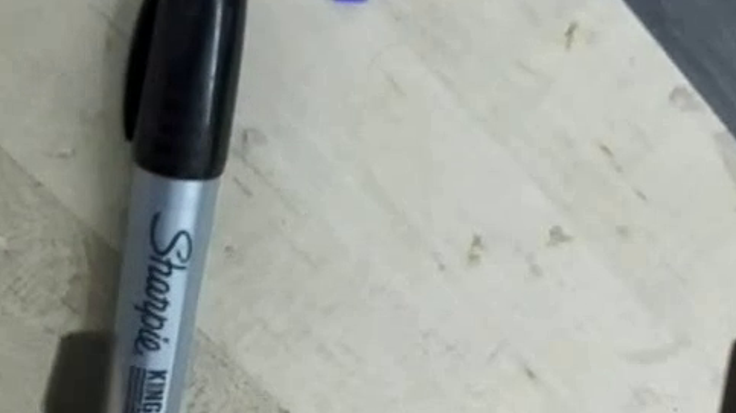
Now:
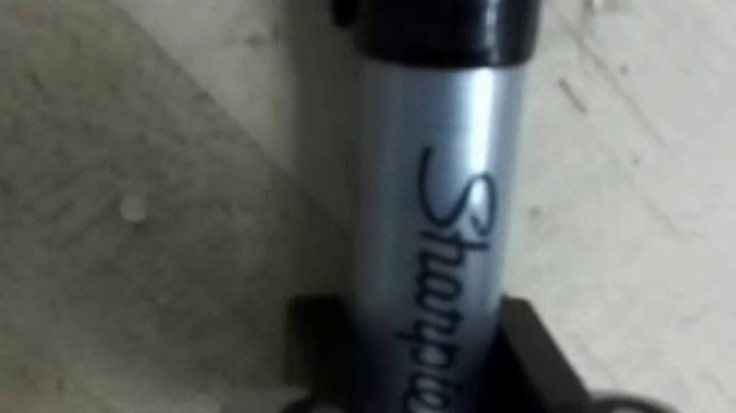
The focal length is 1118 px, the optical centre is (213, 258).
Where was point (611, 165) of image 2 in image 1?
[269, 224]
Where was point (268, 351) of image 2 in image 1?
[84, 322]
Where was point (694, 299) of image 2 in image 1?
[326, 299]
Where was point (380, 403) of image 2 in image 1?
[122, 344]
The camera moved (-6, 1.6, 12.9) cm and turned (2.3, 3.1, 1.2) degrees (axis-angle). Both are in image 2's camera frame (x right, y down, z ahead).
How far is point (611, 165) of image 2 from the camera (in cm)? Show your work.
Same point in image 1: (269, 224)
Lens distortion: small
With the camera's turn undone = (269, 224) rotated by (-2.3, -3.1, -1.2) degrees = (208, 268)
Parallax in x = 208 - 611 = -403 px
Pixels from centre = 208 - 213 = -5 px
Depth = (focal length · move right - pixels from centre · move ahead) / parallax = (1118 · (-6) - (-5) · 12.9) / (-403) = (-6708 - (-64.5)) / (-403) = -6643.5 / (-403) = 16.5 cm
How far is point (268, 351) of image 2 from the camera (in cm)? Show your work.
Same point in image 1: (84, 322)
Lens distortion: small
With the camera's turn undone = (84, 322) rotated by (-2.3, -3.1, -1.2) degrees = (24, 371)
Parallax in x = 24 - 268 = -244 px
Pixels from centre = 24 - 213 = -189 px
Depth = (focal length · move right - pixels from centre · move ahead) / parallax = (1118 · (-6) - (-189) · 12.9) / (-244) = (-6708 - (-2438.1)) / (-244) = -4269.9 / (-244) = 17.5 cm
